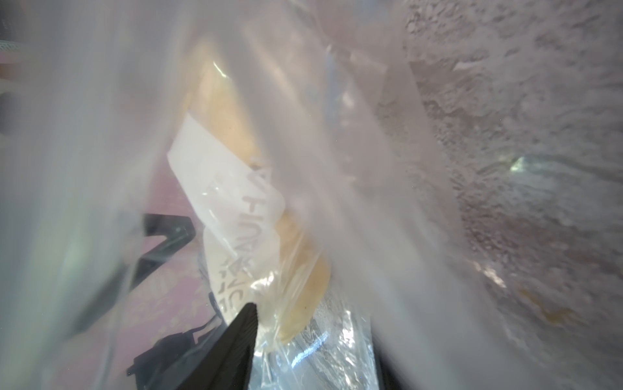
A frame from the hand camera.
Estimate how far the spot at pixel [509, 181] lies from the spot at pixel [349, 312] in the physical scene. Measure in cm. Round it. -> That's roughly 13 cm.
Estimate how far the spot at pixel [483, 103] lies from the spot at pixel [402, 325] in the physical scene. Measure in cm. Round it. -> That's roughly 11 cm.
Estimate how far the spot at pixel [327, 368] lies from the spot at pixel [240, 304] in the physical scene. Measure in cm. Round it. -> That's roughly 11 cm.
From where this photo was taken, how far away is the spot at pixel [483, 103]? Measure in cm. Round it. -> About 8 cm from the camera.
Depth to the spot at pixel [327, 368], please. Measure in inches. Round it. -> Estimated at 8 in.
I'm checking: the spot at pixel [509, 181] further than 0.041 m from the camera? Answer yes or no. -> Yes.
